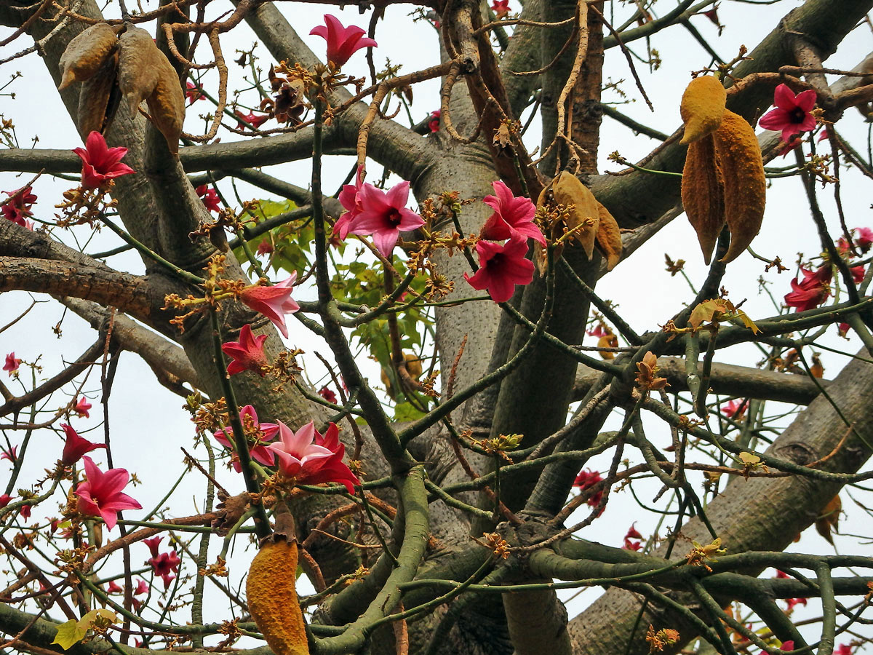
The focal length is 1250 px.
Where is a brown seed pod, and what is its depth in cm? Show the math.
Pixel: (740, 180)
Endpoints: (733, 113), (738, 256)
Apparent span = √((738 − 733)² + (256 − 113)²) = 143 px
Actual span ≈ 11.4 cm
Distance = focal length × actual span / apparent span = 1250 × 11.4 / 143 = 99.7 cm
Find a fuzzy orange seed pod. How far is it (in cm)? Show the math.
Pixel: (702, 108)
Endpoints: (691, 143), (711, 75)
Apparent span = √((711 − 691)² + (143 − 75)²) = 71 px
Actual span ≈ 5.5 cm
Distance = focal length × actual span / apparent span = 1250 × 5.5 / 71 = 96.8 cm
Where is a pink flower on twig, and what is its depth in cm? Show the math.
Pixel: (104, 493)
Endpoints: (82, 458), (117, 521)
Apparent span = √((117 − 82)² + (521 − 458)²) = 72 px
Actual span ≈ 7.1 cm
Distance = focal length × actual span / apparent span = 1250 × 7.1 / 72 = 123.3 cm
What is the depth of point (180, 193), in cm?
152.5
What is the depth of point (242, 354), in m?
1.165
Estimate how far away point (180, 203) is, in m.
1.537
